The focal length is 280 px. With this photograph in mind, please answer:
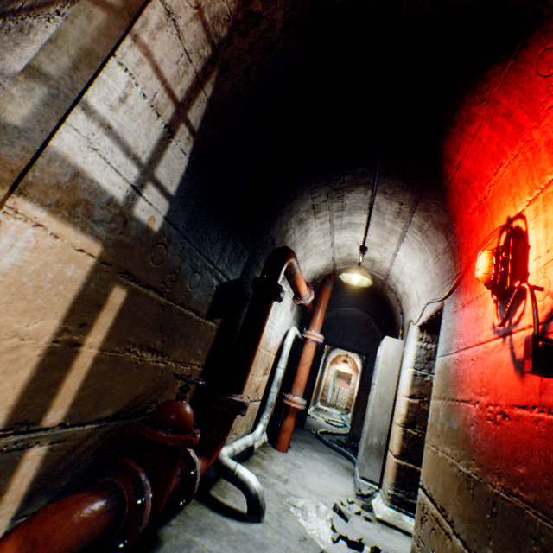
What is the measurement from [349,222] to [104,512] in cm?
333

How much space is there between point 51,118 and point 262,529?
268cm

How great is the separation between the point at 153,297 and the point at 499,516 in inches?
70.3

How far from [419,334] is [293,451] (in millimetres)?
2663

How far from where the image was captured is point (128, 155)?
1111 mm

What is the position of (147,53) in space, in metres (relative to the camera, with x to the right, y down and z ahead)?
(-0.51, -0.88, 1.09)

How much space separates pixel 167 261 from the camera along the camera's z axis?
146 centimetres

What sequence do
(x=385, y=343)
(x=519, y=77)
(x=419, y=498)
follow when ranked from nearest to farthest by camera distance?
(x=519, y=77), (x=419, y=498), (x=385, y=343)

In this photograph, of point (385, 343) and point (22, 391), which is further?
point (385, 343)

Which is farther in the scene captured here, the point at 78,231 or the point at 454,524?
the point at 454,524

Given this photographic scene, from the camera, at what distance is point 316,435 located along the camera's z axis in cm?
598

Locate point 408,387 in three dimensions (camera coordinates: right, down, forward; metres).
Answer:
(1.57, 1.32, 3.30)

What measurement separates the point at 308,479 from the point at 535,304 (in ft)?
10.8

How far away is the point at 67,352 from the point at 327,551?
2.29m

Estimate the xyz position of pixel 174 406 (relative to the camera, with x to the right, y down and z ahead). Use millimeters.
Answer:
(-595, 756, 1606)

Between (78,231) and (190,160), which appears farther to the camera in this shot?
(190,160)

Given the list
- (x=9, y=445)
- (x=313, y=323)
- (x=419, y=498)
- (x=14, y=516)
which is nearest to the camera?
(x=9, y=445)

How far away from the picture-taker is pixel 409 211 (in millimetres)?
2807

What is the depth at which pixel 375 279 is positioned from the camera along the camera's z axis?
4824 mm

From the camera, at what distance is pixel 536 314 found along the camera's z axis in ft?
3.53

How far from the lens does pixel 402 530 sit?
2.76m

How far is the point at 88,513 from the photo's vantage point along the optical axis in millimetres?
1101

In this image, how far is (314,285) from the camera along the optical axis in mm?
5043
